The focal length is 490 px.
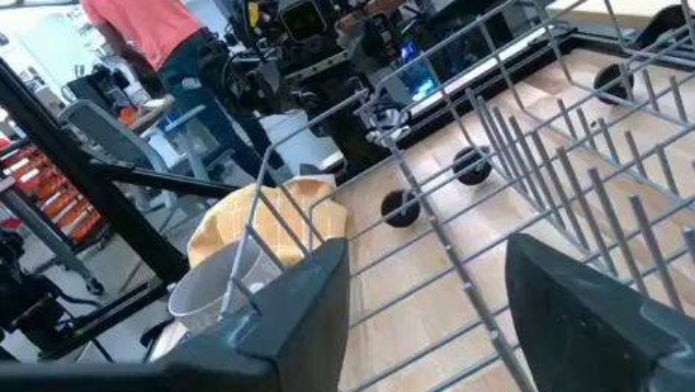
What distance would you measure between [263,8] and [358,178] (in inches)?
10.92

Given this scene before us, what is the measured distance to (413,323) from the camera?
41.8 centimetres

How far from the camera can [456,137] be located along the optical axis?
2.225 feet

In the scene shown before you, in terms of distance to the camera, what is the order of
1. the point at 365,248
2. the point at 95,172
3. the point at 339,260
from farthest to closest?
the point at 95,172 > the point at 365,248 > the point at 339,260

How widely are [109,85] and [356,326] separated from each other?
3.648 metres

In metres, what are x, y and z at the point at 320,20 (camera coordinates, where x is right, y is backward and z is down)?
(-0.031, -0.567, -0.205)

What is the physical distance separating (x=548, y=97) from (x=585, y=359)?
61.9 cm

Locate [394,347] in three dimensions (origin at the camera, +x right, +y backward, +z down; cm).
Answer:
(4.0, -40.8, 12.5)

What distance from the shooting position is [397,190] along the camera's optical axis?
596 mm

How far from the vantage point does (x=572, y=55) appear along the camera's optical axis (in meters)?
0.686

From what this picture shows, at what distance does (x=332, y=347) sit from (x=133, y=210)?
757 mm

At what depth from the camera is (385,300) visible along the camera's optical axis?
46.6cm

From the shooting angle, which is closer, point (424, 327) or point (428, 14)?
point (424, 327)

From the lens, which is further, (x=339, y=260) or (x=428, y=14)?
(x=428, y=14)

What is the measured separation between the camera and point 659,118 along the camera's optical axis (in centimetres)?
44.9

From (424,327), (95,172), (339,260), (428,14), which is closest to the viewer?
(339,260)

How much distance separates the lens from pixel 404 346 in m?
0.403

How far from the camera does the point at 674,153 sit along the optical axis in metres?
0.398

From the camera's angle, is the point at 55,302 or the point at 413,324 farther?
the point at 55,302

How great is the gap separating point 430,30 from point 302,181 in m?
2.406

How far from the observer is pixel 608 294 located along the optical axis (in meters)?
0.073

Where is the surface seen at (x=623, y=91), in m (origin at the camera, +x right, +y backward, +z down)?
(0.307, -0.518, -0.116)

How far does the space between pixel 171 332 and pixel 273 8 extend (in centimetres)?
44.4
